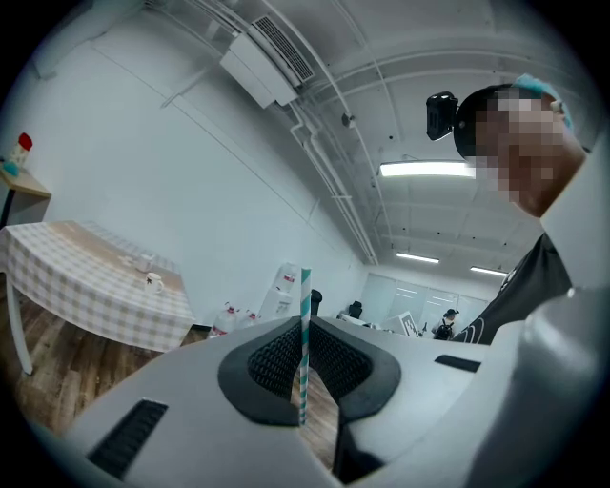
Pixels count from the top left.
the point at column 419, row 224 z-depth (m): 3.33
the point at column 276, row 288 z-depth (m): 2.11
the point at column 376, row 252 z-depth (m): 4.69
